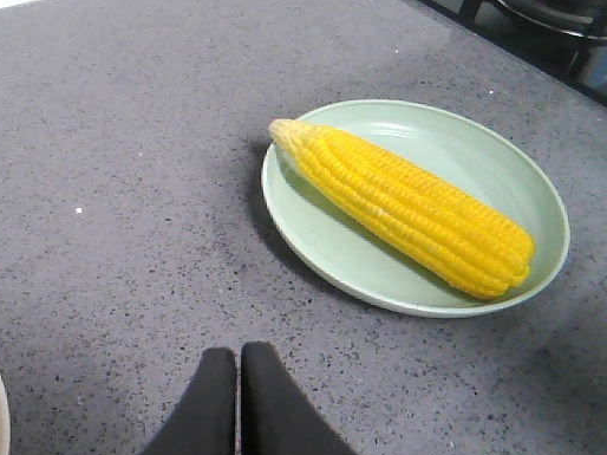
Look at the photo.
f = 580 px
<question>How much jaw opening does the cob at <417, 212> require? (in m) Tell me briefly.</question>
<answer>About 0.048 metres.</answer>
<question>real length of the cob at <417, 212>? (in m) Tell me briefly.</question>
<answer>0.181 metres end to end.</answer>
